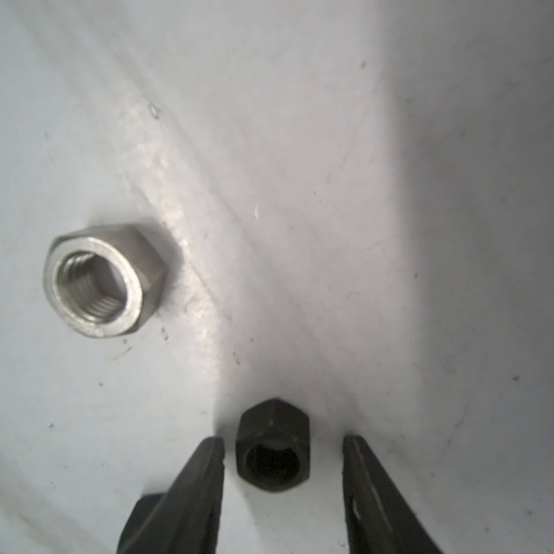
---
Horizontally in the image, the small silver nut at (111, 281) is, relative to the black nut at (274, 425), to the left.
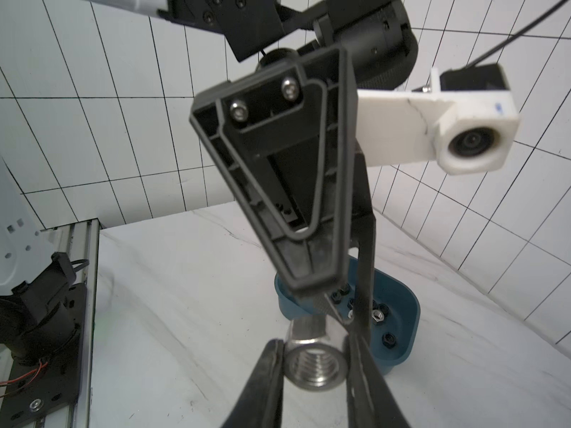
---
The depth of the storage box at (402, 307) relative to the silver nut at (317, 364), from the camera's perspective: farther.
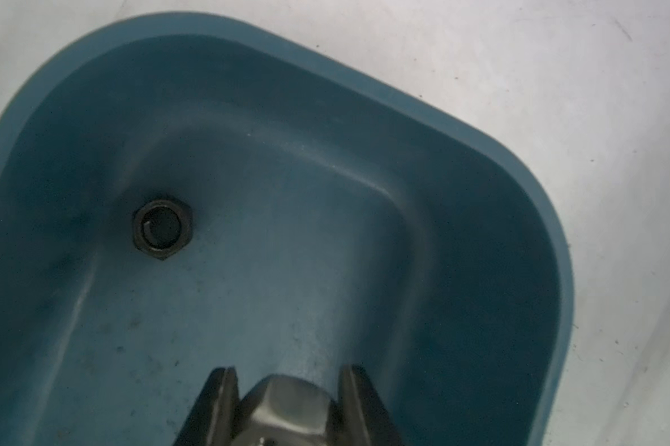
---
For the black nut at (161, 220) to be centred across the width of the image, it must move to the right.
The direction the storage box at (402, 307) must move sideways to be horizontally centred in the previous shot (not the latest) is left.
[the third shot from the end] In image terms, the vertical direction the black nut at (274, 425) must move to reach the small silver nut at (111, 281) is up.
